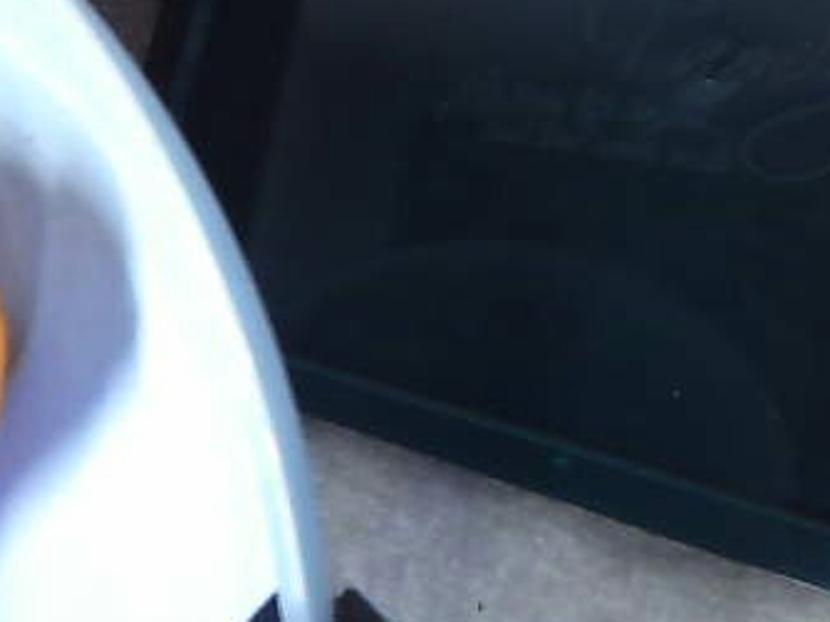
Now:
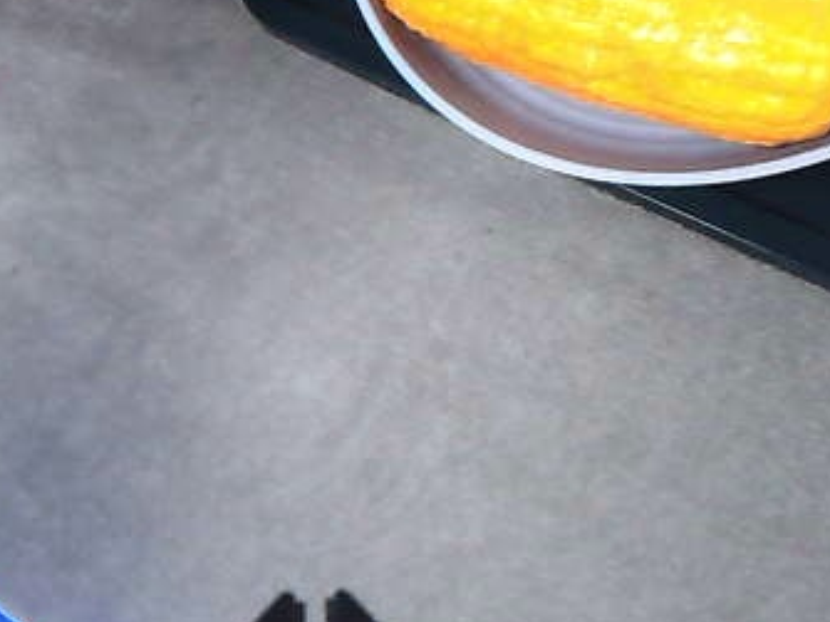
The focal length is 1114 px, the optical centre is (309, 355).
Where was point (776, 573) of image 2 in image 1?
out of view
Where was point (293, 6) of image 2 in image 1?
hidden
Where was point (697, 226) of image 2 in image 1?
[782, 576]
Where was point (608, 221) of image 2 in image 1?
[646, 577]
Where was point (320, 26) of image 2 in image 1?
hidden
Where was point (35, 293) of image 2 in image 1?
out of view
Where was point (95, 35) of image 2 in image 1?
out of view
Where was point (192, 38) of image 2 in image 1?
hidden
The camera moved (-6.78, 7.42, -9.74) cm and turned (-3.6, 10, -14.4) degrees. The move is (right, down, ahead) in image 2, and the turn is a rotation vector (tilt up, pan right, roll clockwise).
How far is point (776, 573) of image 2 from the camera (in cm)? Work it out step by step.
Same point in image 1: out of view, so can't triangulate
Depth by eye ~ 27.8 cm
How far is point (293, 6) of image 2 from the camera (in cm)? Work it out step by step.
Same point in image 1: hidden, so can't triangulate
Depth by eye ~ 35.2 cm
